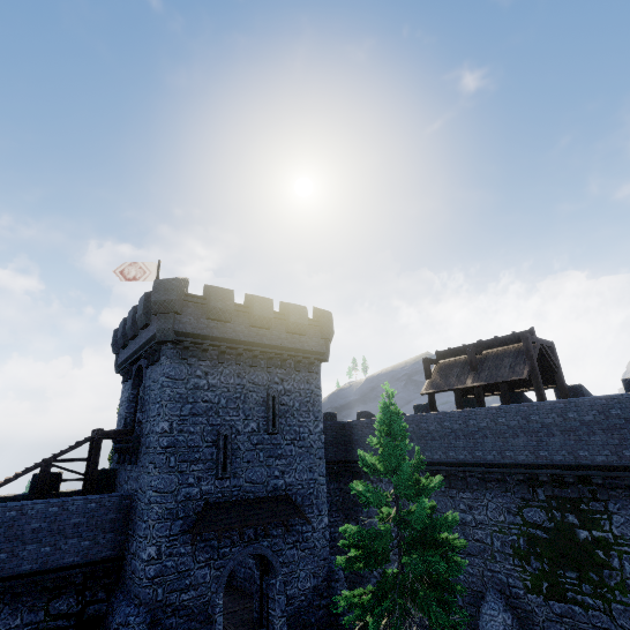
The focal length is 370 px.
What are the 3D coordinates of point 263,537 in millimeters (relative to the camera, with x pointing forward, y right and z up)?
(18676, -2596, -11000)

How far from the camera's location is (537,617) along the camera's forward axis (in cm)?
1656

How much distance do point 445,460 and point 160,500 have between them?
14.3m

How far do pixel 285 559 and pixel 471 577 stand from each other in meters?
9.10

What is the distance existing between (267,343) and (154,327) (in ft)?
20.2

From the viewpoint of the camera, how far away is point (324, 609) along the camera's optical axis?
19.5m

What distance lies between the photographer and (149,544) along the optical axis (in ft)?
51.4

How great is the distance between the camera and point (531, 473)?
17.2m

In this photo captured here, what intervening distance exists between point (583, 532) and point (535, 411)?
15.6 feet

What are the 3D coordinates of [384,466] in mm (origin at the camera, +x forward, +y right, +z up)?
(14126, 2553, -5662)

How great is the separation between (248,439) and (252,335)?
18.1ft

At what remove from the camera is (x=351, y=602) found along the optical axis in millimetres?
13077

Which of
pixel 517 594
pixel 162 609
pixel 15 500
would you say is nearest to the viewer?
pixel 162 609

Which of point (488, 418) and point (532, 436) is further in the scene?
point (488, 418)

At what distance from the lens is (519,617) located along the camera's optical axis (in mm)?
17044

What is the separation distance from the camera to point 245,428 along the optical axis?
1963cm

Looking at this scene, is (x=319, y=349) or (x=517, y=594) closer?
(x=517, y=594)

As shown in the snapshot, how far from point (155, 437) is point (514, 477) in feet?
55.3

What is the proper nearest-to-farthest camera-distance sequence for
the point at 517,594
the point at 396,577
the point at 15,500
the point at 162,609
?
the point at 396,577 < the point at 162,609 < the point at 517,594 < the point at 15,500

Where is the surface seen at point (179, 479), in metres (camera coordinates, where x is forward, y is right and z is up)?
(16.98, -6.24, -7.53)

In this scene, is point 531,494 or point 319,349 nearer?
point 531,494

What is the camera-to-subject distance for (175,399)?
58.5 ft

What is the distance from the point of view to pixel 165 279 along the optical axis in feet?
60.9
